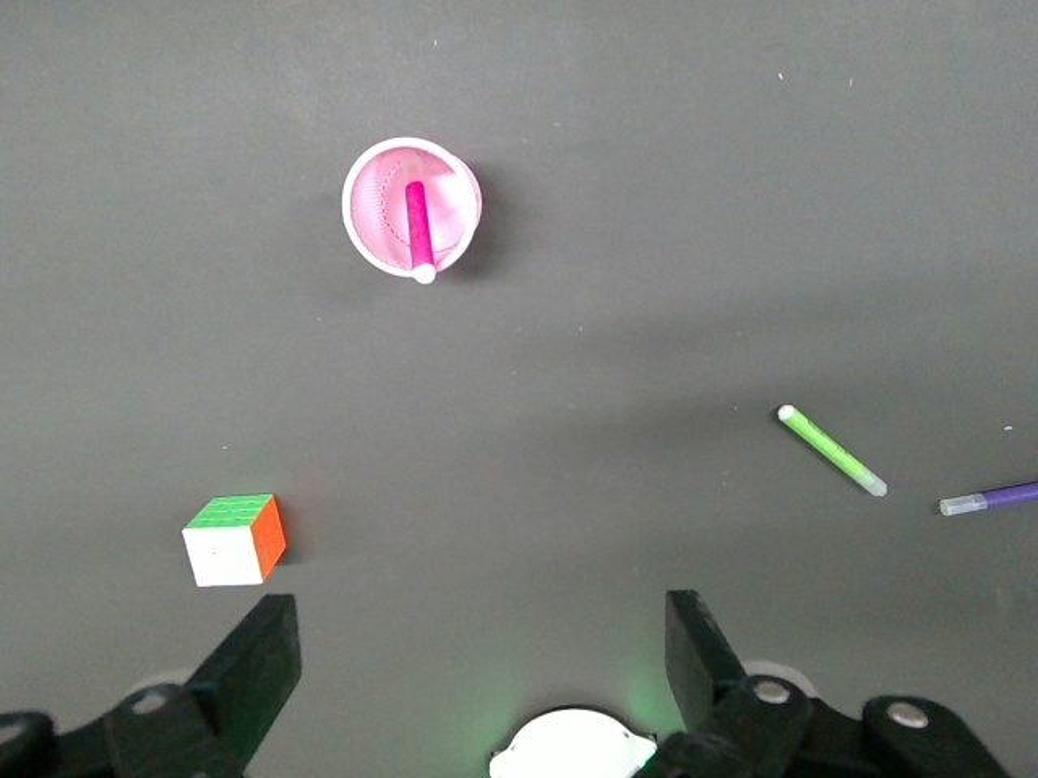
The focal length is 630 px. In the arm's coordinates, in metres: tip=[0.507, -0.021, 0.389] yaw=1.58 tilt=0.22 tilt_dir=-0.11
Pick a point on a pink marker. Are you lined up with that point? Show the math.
Pink marker: pixel (424, 266)
Spot straight below the gripper: (522, 330)
Offset right in the image ≈ -0.059 m
Offset up in the image ≈ 0.068 m
Image right, in the arm's axes = (cos(yaw), sin(yaw)) = (cos(1.58), sin(1.58)) = (-0.009, 1.000)
Image up, in the arm's axes = (-sin(yaw), cos(yaw)) = (-1.000, -0.009)
Move = offset right · image right + offset up · image up = -0.059 · (-0.009, 1.000) + 0.068 · (-1.000, -0.009) = (-0.067, -0.060) m
Goal = tip + move = (0.507, -0.021) + (-0.067, -0.060) = (0.440, -0.081) m
Distance to move = √((-0.067)² + (-0.060)²) = 0.090 m
Lined up (within 0.02 m)? 0.090 ≥ 0.02, so no
